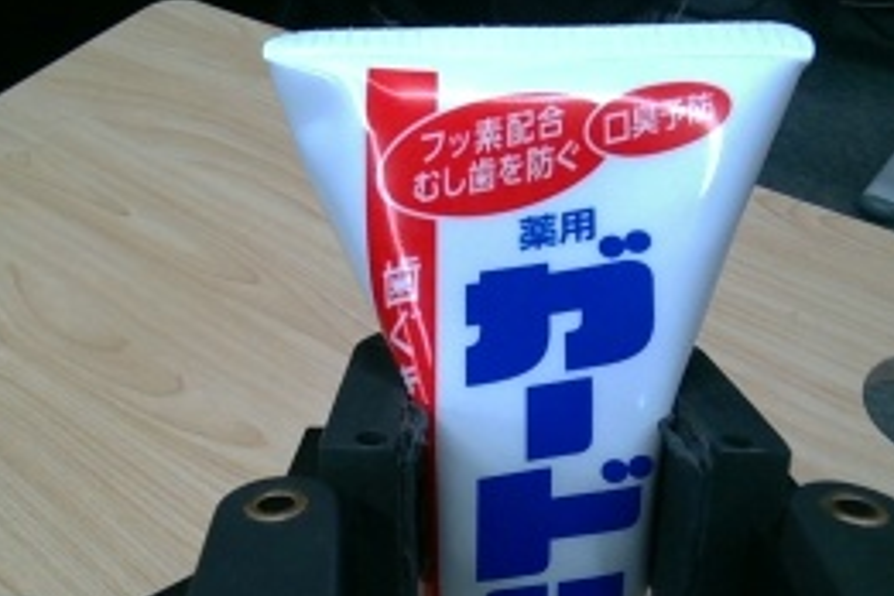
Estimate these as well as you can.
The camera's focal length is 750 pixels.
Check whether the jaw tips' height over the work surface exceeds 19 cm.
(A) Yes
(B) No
B

